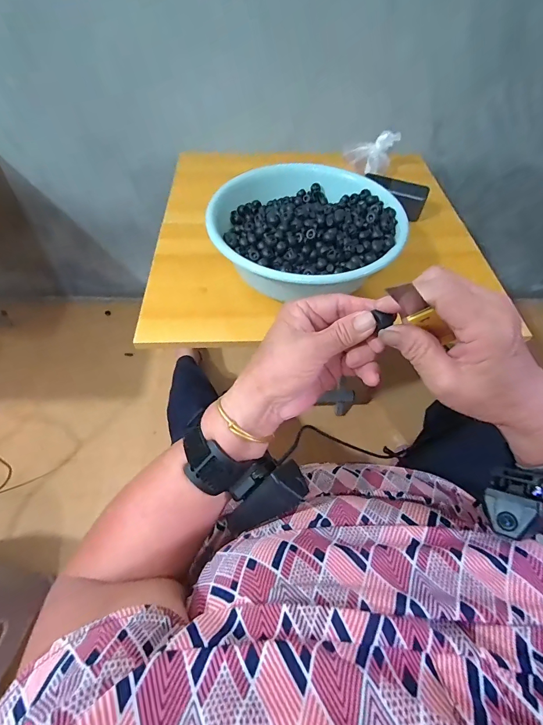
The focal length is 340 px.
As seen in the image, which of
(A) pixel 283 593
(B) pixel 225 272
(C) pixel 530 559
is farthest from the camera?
(B) pixel 225 272

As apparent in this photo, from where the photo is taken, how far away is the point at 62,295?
1137 mm

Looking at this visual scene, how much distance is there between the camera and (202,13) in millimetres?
640

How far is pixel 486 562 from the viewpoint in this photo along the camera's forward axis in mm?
206

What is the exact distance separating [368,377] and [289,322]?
0.220ft

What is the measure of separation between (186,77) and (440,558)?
92.8cm

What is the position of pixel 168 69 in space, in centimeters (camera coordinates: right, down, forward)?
(-21.4, -60.7, 70.0)

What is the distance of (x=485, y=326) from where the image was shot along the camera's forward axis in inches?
7.18

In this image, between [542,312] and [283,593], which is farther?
[542,312]

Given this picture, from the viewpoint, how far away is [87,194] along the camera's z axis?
835mm

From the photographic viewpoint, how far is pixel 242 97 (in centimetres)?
73.9

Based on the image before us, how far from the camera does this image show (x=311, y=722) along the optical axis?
5.04 inches

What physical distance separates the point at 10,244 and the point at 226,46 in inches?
30.59

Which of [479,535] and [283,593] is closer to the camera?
[283,593]

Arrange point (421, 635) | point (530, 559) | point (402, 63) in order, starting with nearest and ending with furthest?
point (421, 635), point (530, 559), point (402, 63)

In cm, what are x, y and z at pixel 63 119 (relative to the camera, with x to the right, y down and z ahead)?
(-43.5, -50.7, 70.4)

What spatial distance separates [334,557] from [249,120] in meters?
0.879

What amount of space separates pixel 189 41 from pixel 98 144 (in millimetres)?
282

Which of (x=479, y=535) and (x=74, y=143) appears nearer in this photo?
(x=479, y=535)

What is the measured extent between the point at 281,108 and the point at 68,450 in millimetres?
963

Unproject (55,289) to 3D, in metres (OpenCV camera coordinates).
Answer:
(-0.717, -0.242, 1.119)

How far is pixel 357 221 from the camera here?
1.567 feet

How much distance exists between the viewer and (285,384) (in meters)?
0.226
